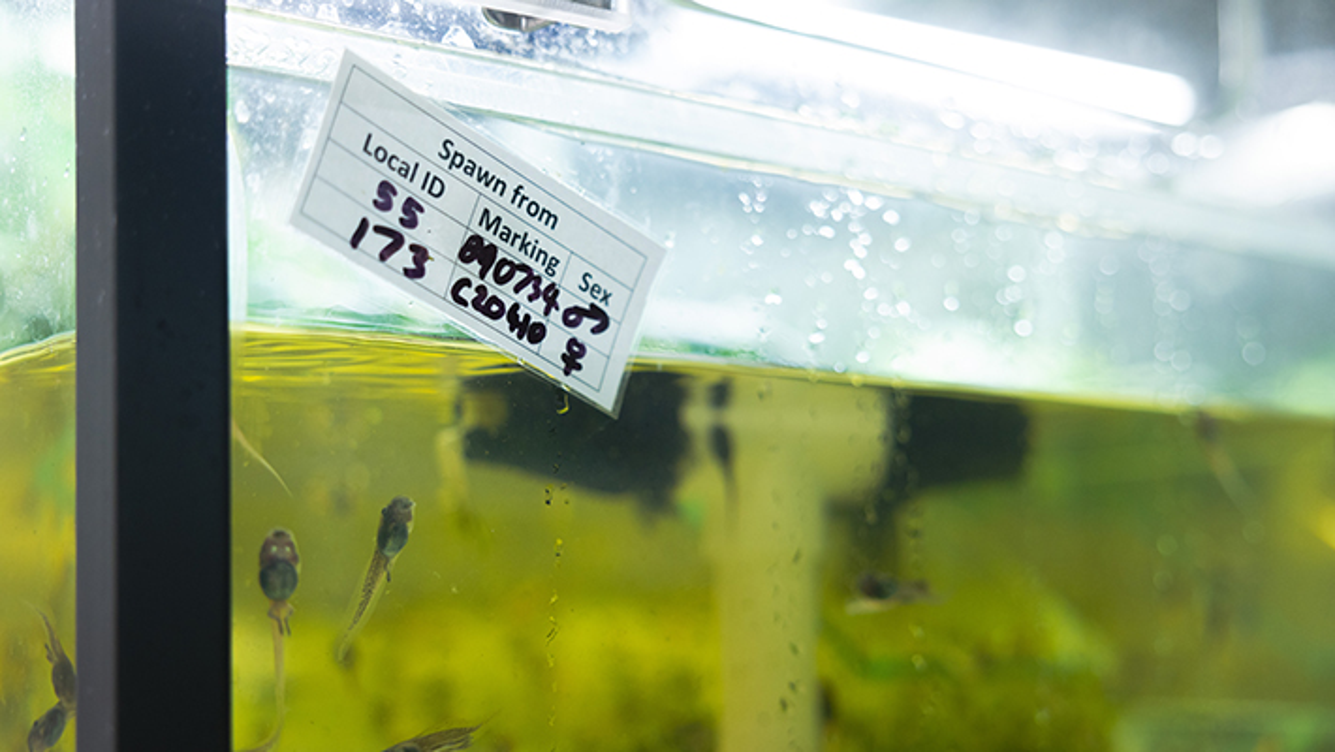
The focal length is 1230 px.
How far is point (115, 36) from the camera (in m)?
0.188
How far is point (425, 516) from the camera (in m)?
0.231
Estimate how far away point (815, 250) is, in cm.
29.5
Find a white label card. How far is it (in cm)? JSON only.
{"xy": [476, 234], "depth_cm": 23.3}
